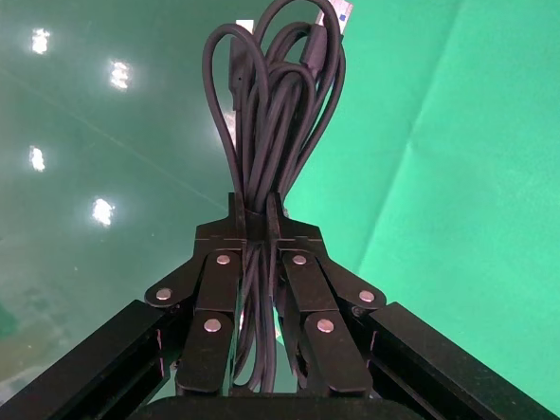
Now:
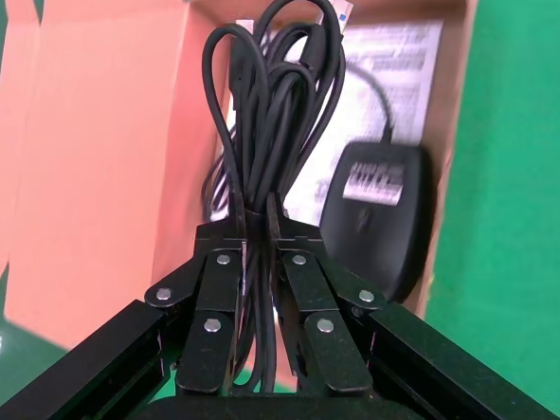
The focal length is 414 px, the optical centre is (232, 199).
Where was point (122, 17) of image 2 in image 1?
out of view
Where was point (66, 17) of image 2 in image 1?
out of view
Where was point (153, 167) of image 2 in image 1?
out of view
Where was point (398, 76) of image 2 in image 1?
out of view
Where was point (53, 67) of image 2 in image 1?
out of view
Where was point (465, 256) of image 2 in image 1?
out of view
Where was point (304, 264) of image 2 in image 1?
on the gripper
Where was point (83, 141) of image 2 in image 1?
out of view
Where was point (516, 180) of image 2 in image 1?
out of view
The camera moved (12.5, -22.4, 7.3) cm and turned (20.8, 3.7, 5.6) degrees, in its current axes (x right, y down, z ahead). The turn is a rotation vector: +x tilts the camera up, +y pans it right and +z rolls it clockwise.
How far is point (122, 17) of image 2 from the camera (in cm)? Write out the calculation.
In image 1: out of view, so can't triangulate
Depth by eye ~ 32.0 cm
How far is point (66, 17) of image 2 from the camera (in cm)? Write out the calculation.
In image 1: out of view, so can't triangulate
Depth by eye ~ 36.1 cm
